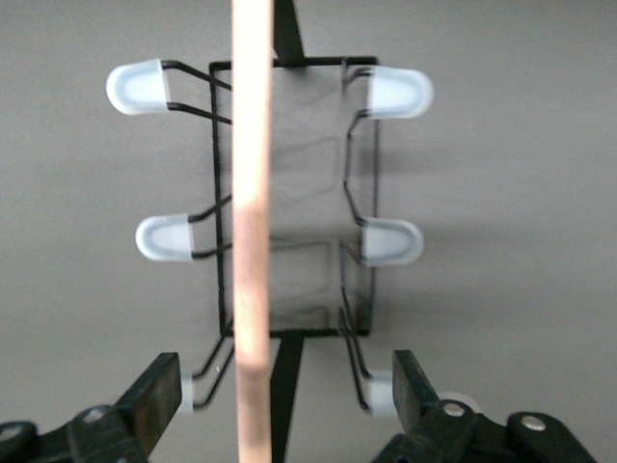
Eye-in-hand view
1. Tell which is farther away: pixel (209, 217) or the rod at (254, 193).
Pixel (209, 217).
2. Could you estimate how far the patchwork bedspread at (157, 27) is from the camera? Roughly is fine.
No patchwork bedspread in view.
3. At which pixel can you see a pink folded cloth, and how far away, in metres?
Can't see any pink folded cloth.
